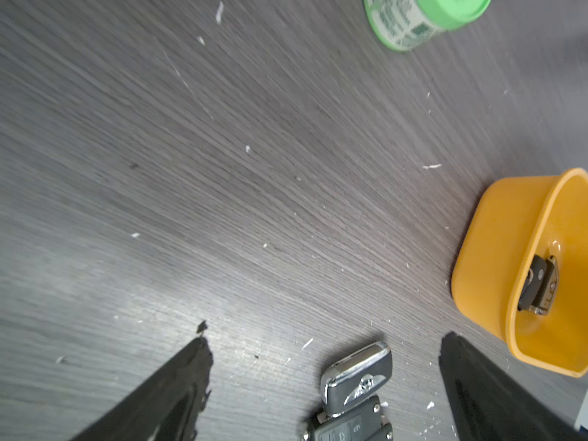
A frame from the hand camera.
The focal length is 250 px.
- camera depth of the point at [112, 68]: 0.125 metres
- the point at [218, 85] depth estimate: 0.141 metres
- camera range to the point at [330, 82]: 0.162 metres
- the point at [155, 326] depth: 0.150 metres
